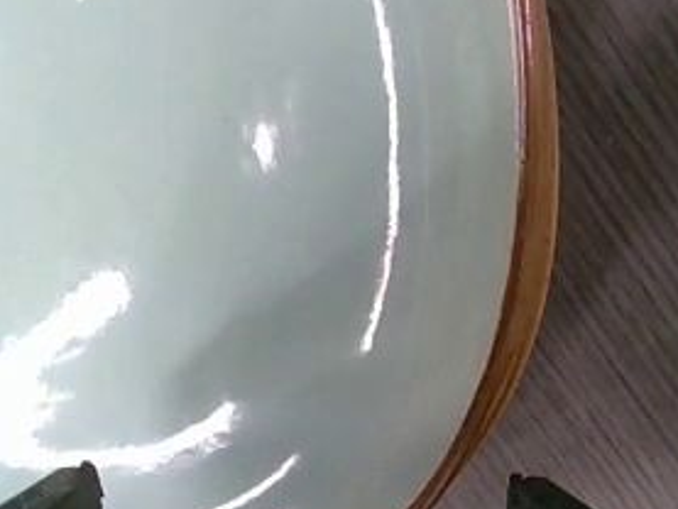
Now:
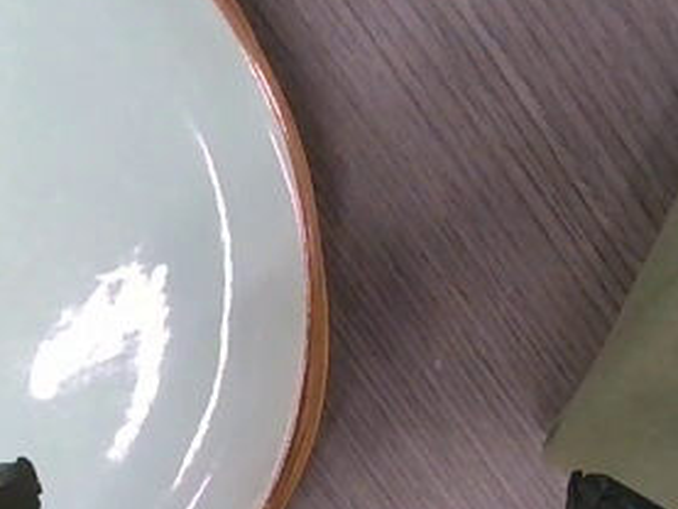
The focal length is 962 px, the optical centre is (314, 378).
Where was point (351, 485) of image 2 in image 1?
[590, 393]
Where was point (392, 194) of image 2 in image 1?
out of view
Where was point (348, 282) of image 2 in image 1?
[600, 86]
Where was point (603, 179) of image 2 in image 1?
out of view
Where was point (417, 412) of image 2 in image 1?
out of view
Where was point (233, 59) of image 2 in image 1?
out of view
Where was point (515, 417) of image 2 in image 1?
out of view
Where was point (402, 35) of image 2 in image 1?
out of view
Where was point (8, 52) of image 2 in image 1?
out of view
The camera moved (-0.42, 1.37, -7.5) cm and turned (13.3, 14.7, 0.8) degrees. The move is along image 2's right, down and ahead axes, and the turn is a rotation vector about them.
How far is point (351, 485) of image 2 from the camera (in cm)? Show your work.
In image 1: (590, 393)
Lens distortion: small
Without the rotation = (590, 393) rotated by (-13.3, -14.7, -0.8) degrees = (341, 615)
Parallax in y = 615 - 485 = 130 px
Pixels from centre = 615 - 378 = 237 px
Depth = (focal length · move down - pixels from centre · move ahead) / parallax = (962 · 1.37 - 237 · (-7.5)) / 130 = (1317.94 - (-1777.5)) / 130 = 3095.44 / 130 = 23.8 cm
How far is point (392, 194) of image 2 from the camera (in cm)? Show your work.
In image 1: out of view, so can't triangulate
Depth by eye ≈ 22.1 cm
